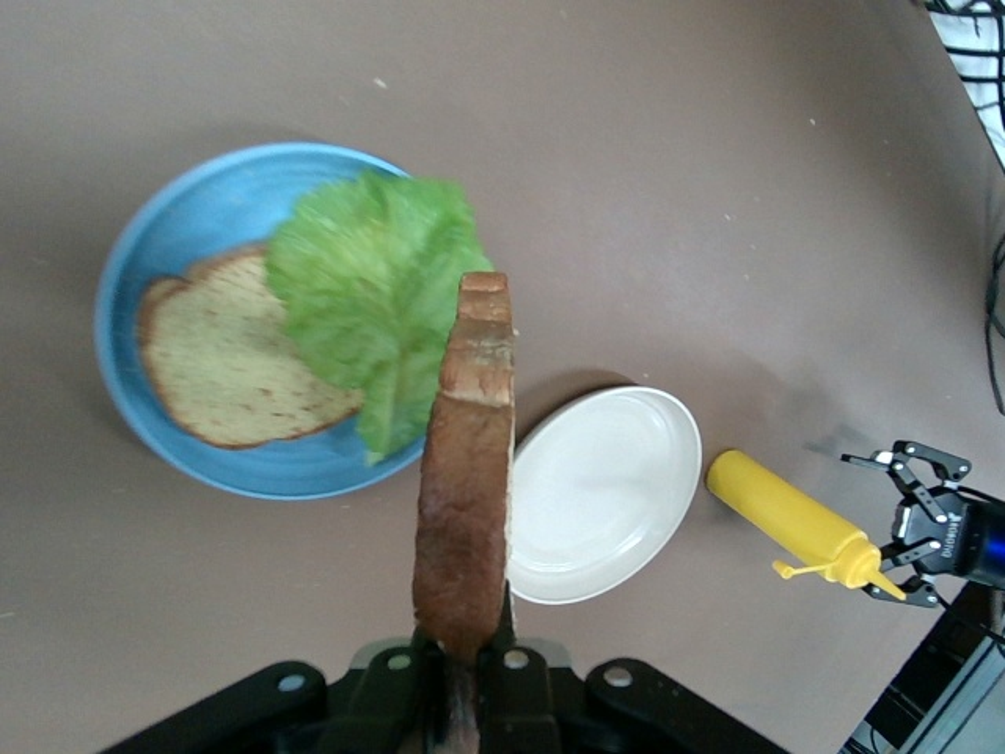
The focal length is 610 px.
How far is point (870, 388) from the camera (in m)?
0.66
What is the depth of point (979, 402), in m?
0.81
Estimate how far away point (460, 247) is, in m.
0.31
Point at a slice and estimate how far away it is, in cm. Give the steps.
Position in the image: (225, 369)
Opposite edges: (183, 279), (286, 438)
Apparent span = sqrt((286 - 183)^2 + (438 - 279)^2) = 189 px
True span ≈ 10.3 cm
Distance from the camera = focal length * true span / apparent span = 610 * 10.3 / 189 = 33.2 cm
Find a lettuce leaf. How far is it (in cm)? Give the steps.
Position in the image: (371, 255)
Opposite edges: (299, 350), (482, 253)
Apparent span = sqrt((482 - 299)^2 + (350 - 253)^2) = 207 px
True span ≈ 10.8 cm
Distance from the camera = focal length * true span / apparent span = 610 * 10.8 / 207 = 31.8 cm
